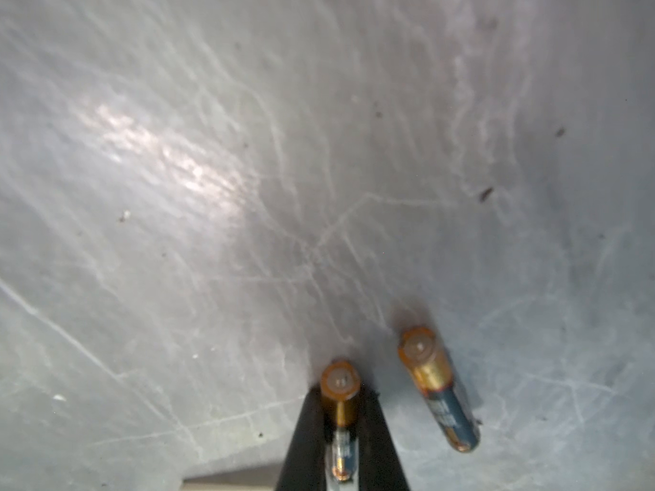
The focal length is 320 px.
Q: Could you figure out which of point <628, 193> and point <217, 410> is farther away?
A: Point <217, 410>.
Q: distance from point <217, 410> to point <380, 455> (inches)?
A: 2.2in.
Q: Could you estimate how far point <110, 209> is from the camera (inches)?
A: 2.6in.
Q: how far is it point <601, 71> to point <110, 209>
In inches, please.
A: 3.7in.
